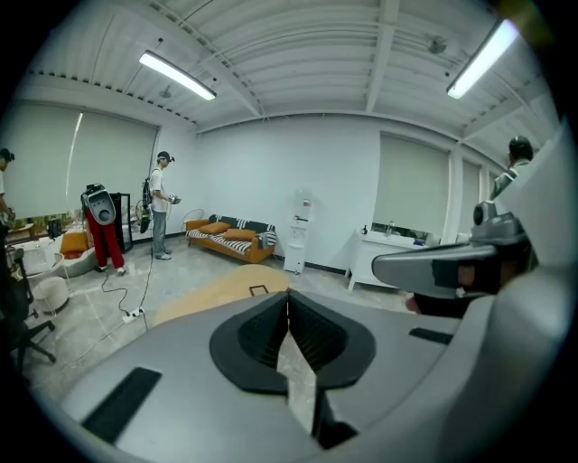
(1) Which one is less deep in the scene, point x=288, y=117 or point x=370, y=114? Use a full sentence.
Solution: Of point x=288, y=117 and point x=370, y=114, the lower depth value goes to point x=370, y=114.
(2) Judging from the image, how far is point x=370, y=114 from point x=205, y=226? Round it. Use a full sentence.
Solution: From point x=370, y=114 to point x=205, y=226 it is 11 ft.
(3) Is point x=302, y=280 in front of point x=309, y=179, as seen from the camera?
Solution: Yes
